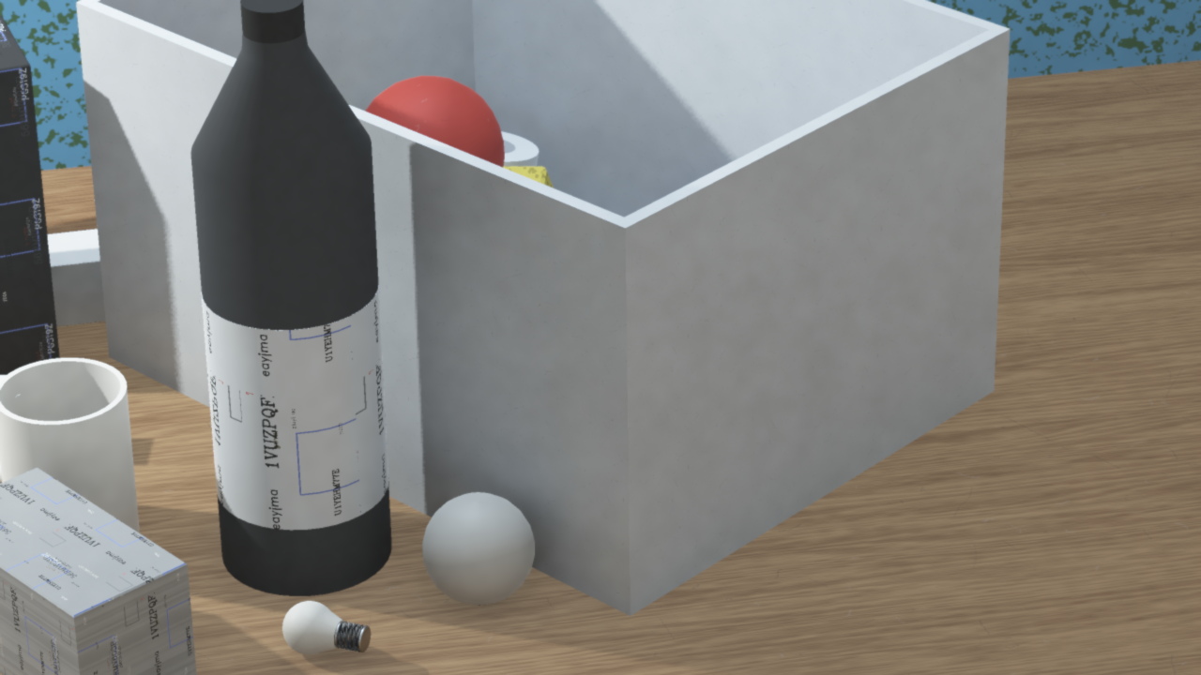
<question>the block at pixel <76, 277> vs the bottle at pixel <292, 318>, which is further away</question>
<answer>block</answer>
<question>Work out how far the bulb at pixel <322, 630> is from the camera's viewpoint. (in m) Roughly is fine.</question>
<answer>1.8</answer>
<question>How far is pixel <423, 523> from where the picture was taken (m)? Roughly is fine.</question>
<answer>1.9</answer>
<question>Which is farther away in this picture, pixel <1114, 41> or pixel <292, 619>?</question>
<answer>pixel <1114, 41></answer>
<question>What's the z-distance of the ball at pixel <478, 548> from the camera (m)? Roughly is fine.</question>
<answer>1.8</answer>
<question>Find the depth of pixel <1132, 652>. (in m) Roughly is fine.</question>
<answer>1.8</answer>
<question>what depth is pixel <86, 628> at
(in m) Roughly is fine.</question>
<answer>1.7</answer>
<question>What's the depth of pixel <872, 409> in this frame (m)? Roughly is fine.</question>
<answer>1.9</answer>
